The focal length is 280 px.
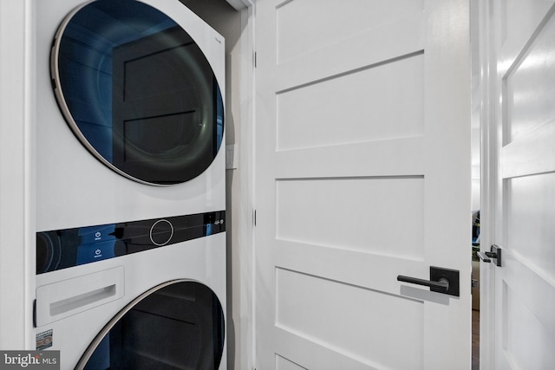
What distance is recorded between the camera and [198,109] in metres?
1.11

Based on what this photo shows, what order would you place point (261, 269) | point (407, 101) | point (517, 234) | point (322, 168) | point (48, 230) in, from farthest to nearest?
point (261, 269), point (322, 168), point (407, 101), point (517, 234), point (48, 230)

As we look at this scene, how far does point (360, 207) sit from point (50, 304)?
96 cm

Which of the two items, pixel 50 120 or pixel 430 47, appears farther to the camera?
pixel 430 47

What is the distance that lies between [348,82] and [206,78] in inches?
22.6

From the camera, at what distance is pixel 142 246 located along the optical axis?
2.93 feet

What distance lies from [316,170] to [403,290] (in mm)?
545

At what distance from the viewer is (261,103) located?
136 cm

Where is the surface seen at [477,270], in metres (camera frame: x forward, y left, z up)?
(2.70, -1.93, -0.83)

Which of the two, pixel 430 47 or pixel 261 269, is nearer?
pixel 430 47

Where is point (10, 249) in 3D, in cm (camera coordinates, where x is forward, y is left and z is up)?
(61, 58, -14)

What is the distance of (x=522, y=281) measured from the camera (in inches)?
28.6

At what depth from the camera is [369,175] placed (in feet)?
3.38

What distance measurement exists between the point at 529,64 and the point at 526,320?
66 centimetres

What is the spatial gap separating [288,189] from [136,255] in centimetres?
67

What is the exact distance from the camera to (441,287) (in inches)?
34.2

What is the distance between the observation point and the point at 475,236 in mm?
2967

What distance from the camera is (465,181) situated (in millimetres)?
852

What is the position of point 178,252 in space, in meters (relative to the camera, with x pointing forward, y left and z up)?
(1.02, 0.36, -0.25)

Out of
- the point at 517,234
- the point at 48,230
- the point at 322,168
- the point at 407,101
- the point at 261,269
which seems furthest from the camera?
the point at 261,269

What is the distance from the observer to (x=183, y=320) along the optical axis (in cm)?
102

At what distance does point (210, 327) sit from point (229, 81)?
1175 mm
